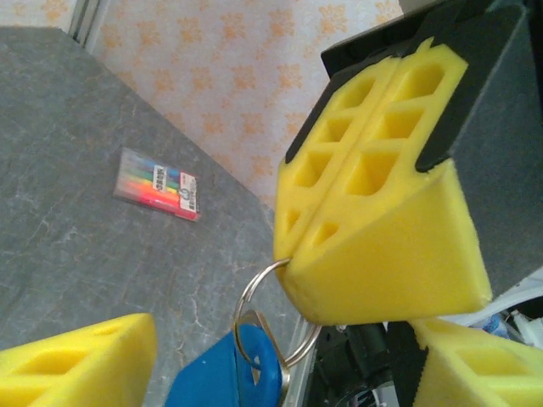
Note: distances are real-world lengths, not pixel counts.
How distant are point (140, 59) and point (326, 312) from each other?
2.574 feet

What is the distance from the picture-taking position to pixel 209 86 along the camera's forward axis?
0.70m

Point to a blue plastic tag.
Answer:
[216,373]

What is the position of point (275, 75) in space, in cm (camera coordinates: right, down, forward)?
(1.6, -25.4, 65.4)

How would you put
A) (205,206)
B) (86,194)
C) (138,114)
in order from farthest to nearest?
1. (138,114)
2. (205,206)
3. (86,194)

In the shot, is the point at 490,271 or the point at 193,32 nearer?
the point at 490,271

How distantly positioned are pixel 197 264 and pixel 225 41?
1.445 ft

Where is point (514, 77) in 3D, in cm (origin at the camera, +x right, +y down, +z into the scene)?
(4.5, -2.3, 6.1)

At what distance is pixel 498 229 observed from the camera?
0.06 meters

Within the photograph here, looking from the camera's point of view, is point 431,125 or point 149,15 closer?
point 431,125

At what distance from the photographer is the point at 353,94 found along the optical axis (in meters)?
0.10

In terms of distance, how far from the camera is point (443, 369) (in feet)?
0.21

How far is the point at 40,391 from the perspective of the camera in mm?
59

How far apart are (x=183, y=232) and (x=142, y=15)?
0.47m

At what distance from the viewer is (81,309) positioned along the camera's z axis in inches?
14.00

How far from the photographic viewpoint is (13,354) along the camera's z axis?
0.229ft

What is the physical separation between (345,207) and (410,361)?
0.04m

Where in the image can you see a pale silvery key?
[271,342]

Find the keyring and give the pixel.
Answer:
[242,298]

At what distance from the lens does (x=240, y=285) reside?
521 mm
